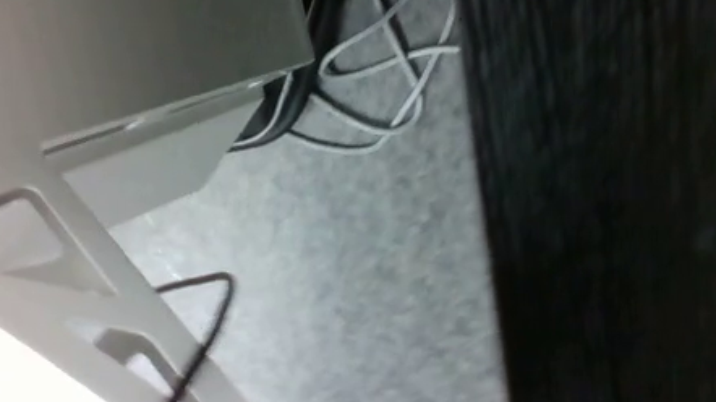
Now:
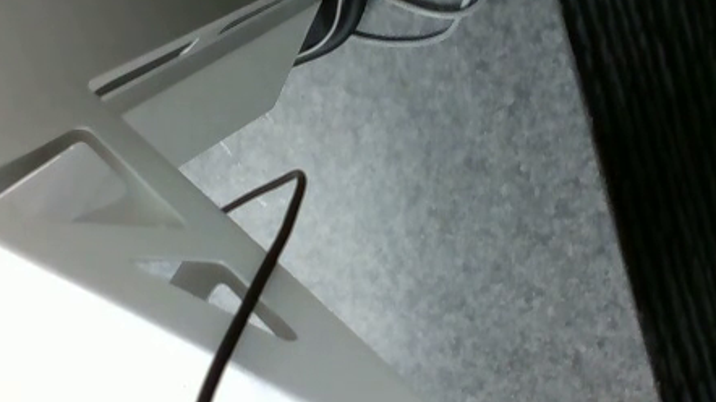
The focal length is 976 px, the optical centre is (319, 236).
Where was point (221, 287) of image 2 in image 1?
[139, 356]
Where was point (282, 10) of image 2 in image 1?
[226, 101]
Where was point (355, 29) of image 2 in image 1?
[290, 128]
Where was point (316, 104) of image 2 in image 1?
[243, 191]
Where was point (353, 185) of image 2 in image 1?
[267, 274]
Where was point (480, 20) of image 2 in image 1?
[407, 140]
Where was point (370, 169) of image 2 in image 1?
[285, 261]
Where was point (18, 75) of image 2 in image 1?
out of view
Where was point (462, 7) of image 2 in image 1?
[392, 125]
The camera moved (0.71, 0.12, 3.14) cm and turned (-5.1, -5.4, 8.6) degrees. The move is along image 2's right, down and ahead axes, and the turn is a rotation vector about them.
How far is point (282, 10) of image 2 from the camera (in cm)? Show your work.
Same point in image 1: (226, 101)
Lens distortion: small
With the camera's turn undone = (226, 101) rotated by (5.1, 5.4, -8.6) degrees = (291, 21)
Parallax in y = 21 − 10 = 11 px
Pixels from centre = 21 − 236 = -215 px
Depth = (focal length × move down − pixels from centre × move ahead) / parallax = (976 × 0.12 − (-215) × 3.14) / 11 = (117.12 − (-675.1)) / 11 = 792.22 / 11 = 72.0 cm
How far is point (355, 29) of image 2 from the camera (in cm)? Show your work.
Same point in image 1: (290, 128)
Lens distortion: small
With the camera's turn undone = (290, 128) rotated by (5.1, 5.4, -8.6) degrees = (359, 38)
Parallax in y = 38 − 29 = 9 px, too small to triangulate
Estimated depth ≈ 92.5 cm
